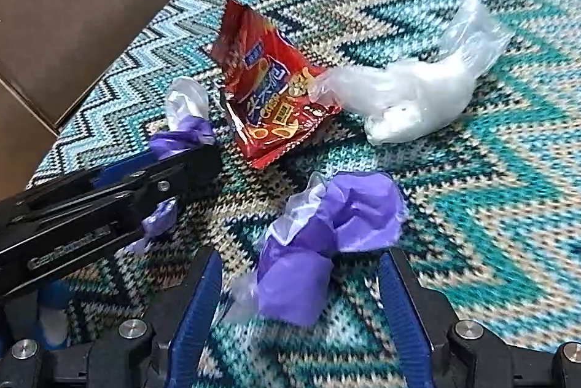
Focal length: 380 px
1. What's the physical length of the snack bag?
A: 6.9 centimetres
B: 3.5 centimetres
A
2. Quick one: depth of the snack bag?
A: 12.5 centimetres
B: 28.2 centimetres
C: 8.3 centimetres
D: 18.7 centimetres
D
